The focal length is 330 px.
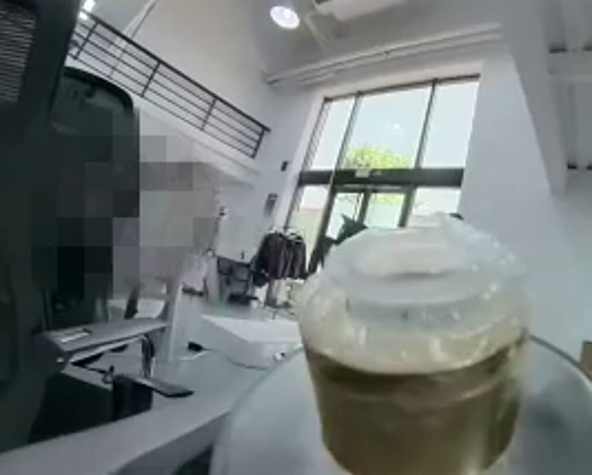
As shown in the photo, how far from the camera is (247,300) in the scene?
6.37m

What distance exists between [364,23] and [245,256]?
4718mm

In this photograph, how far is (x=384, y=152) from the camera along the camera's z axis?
5.23 m

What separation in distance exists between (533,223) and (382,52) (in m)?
3.71

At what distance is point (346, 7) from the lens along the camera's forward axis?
486.5 cm

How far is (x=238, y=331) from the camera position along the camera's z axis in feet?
12.88

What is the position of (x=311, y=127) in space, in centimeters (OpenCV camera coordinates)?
(23.0, -210.5, 640.3)

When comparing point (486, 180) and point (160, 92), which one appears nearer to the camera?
point (486, 180)

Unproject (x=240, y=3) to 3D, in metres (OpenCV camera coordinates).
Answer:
(-1.404, -4.614, 6.213)

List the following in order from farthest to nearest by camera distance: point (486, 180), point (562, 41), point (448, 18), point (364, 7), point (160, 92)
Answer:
point (160, 92) > point (364, 7) > point (448, 18) > point (486, 180) > point (562, 41)

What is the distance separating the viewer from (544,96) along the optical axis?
67.53 inches

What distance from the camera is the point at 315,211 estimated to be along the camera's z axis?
19.616ft

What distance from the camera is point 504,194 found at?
3.36 meters

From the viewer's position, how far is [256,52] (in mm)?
6701

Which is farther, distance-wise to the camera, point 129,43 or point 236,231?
point 236,231

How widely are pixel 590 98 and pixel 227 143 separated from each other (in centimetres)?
609.9

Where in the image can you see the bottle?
(415, 385)

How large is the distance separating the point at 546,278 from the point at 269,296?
15.343 ft
